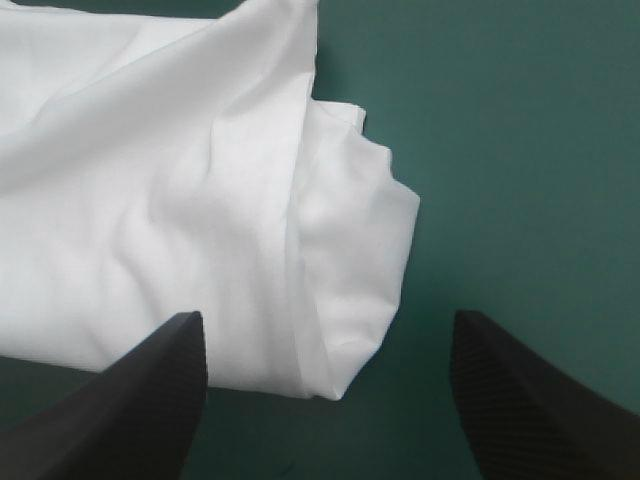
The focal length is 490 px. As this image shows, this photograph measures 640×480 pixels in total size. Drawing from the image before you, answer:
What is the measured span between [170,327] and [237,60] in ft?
0.449

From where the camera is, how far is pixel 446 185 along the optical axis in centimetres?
21.0

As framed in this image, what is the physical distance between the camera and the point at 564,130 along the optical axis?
20.5 centimetres

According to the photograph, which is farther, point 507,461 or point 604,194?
point 604,194

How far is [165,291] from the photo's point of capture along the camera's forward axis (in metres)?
0.213

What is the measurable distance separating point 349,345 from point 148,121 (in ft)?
0.406

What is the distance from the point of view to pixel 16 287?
0.219 m

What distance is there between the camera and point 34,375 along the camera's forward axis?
0.759 ft

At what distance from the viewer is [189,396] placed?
109mm

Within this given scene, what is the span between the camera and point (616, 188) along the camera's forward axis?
0.198 m

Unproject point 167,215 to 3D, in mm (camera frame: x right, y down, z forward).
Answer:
(-64, -1, 211)

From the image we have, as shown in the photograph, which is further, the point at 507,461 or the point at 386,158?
the point at 386,158

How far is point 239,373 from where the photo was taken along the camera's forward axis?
197 mm

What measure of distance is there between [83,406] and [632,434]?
0.266ft

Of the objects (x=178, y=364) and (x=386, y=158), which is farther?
(x=386, y=158)

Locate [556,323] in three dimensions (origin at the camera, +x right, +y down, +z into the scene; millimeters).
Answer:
(93, 42, 195)

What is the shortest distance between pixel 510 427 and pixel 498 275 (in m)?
0.120

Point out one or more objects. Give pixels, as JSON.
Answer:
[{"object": "T-shirt", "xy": [201, 221]}]
